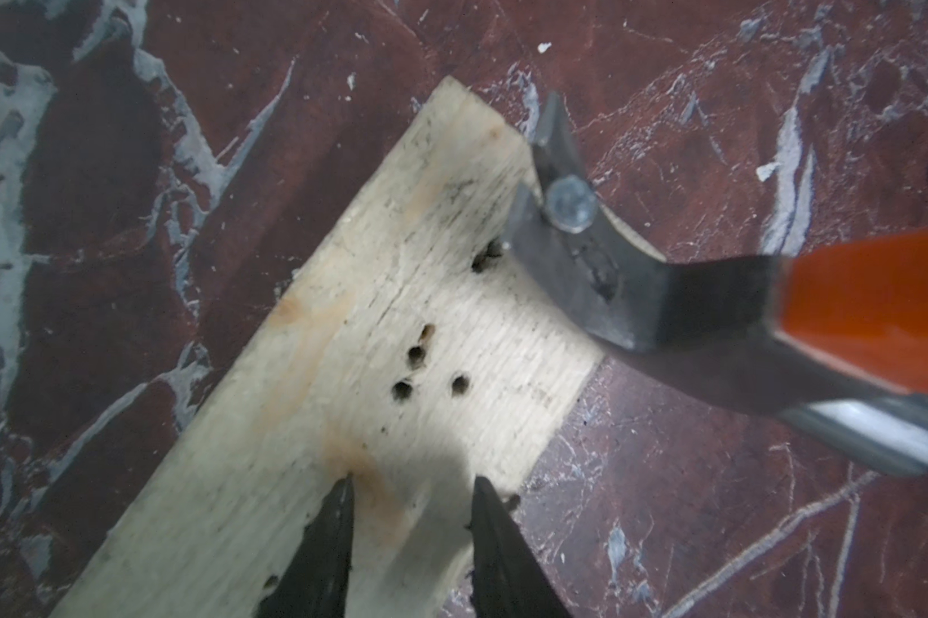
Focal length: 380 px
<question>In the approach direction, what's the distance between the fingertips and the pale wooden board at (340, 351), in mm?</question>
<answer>20 millimeters.</answer>
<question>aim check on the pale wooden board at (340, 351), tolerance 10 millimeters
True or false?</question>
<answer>False.</answer>
